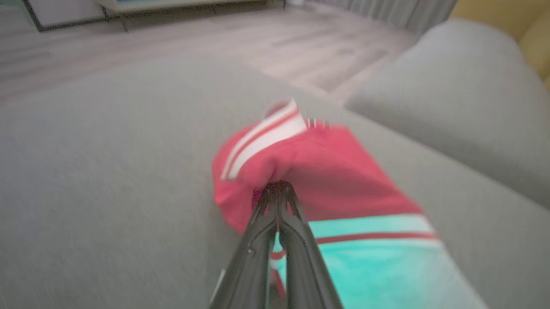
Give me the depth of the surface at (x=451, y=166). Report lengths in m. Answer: 0.295
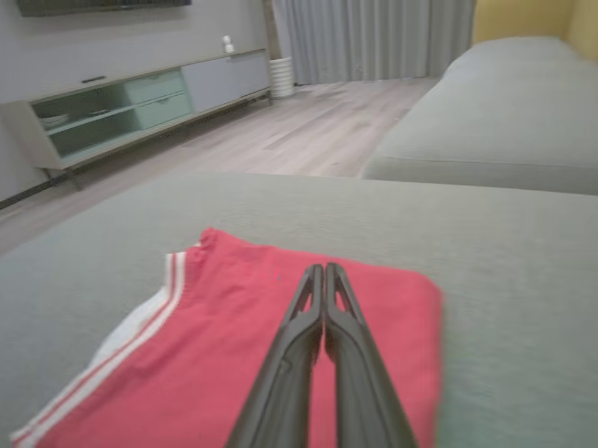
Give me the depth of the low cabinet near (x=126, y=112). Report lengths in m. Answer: 2.065
